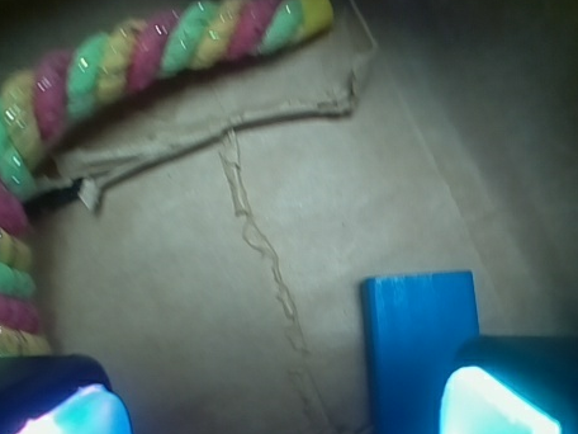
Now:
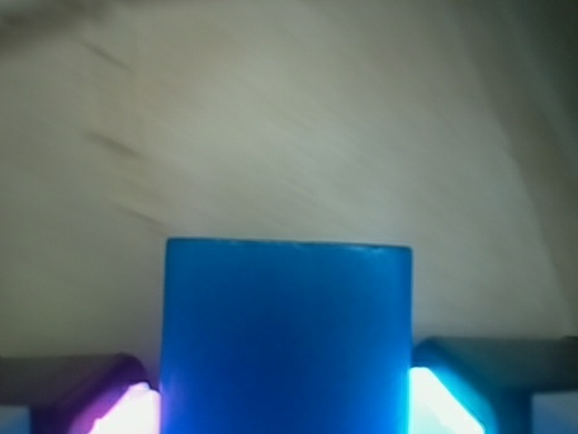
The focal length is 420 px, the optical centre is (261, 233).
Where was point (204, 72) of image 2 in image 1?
[289, 173]
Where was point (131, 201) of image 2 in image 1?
[254, 246]
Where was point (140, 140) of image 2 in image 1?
[256, 212]
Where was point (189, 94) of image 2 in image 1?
[282, 185]
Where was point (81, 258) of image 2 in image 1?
[229, 280]
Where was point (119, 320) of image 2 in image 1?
[253, 312]
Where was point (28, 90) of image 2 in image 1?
[190, 189]
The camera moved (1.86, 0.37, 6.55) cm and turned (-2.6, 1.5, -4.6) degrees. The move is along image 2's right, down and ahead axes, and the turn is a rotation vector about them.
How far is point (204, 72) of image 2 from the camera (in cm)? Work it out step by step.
Same point in image 1: (289, 173)
Lens distortion: small
Corrected for the turn = (289, 173) rotated by (2.6, -1.5, 4.6) degrees = (284, 156)
Shift in y = 156 - 72 = 84 px
Pixels from centre = 156 - 233 = -77 px
Depth = (focal length · move down - pixels from centre · move ahead) / shift = (420 · 0.37 - (-77) · 6.55) / 84 = (155.4 - (-504.35)) / 84 = 659.75 / 84 = 7.9 cm
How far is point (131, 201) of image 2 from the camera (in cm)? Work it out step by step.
Same point in image 1: (254, 246)
Lens distortion: small
Corrected for the turn = (254, 246) rotated by (2.6, -1.5, 4.6) degrees = (243, 226)
Shift in x = 243 - 131 = 112 px
Pixels from centre = 243 - 261 = -18 px
Depth = (focal length · move right - pixels from centre · move ahead) / shift = (420 · 1.86 - (-18) · 6.55) / 112 = (781.2 - (-117.9)) / 112 = 899.1 / 112 = 8.0 cm
